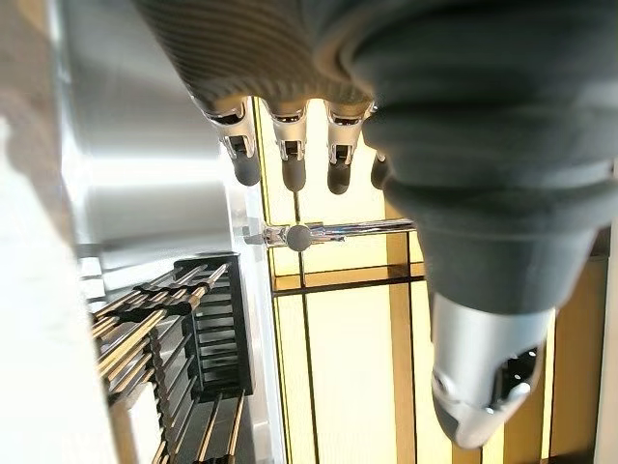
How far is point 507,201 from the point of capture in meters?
0.051

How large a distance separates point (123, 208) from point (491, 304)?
500mm

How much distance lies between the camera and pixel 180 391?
399mm

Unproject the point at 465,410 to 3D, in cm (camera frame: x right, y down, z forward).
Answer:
(3.7, 4.0, 7.5)

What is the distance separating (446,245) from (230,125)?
0.350ft

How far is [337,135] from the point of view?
0.496 feet

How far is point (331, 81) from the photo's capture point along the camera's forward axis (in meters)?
0.081

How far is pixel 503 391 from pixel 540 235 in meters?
0.039

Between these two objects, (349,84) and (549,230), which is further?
(349,84)

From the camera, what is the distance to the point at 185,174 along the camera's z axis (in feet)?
1.485

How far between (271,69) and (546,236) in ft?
0.238

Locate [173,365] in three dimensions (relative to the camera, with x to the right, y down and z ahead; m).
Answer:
(-0.182, 0.149, 0.388)

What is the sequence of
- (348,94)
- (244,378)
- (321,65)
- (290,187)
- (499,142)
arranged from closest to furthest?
(499,142) → (321,65) → (348,94) → (290,187) → (244,378)

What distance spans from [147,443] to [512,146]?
0.342 m

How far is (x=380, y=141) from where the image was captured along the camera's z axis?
61mm

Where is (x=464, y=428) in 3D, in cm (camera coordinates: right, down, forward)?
(3.8, 4.6, 7.7)

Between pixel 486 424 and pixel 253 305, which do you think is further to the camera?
pixel 253 305

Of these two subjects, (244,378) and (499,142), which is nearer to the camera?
(499,142)

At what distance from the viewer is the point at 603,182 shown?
0.050 m

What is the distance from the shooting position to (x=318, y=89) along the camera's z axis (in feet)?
0.284

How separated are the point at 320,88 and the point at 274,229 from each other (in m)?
0.454

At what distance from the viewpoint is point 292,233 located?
46.8 cm

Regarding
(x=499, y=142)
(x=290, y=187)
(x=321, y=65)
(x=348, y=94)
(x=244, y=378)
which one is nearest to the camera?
(x=499, y=142)
